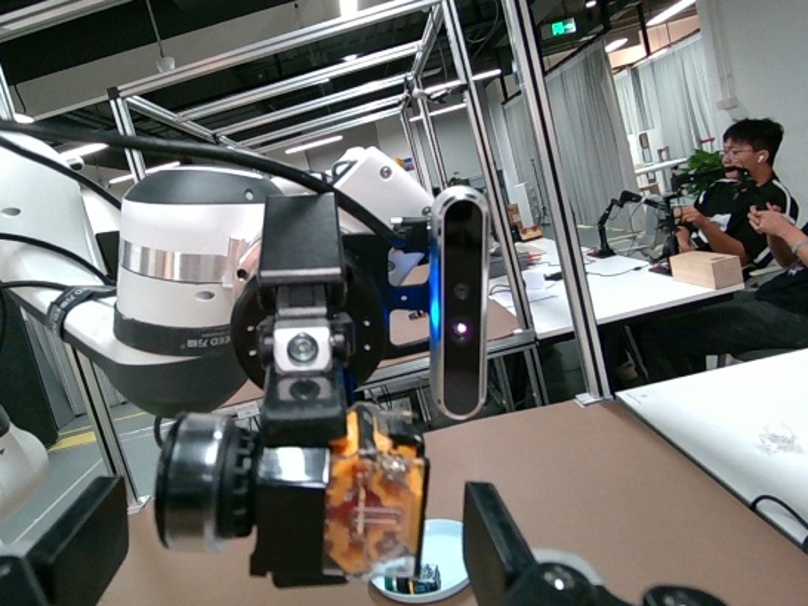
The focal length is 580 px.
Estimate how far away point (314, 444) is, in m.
0.179
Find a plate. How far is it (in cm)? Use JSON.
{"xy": [441, 532], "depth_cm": 92.2}
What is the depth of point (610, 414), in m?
1.231
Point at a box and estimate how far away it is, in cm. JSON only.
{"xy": [714, 271], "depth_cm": 201.5}
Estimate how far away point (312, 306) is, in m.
0.216
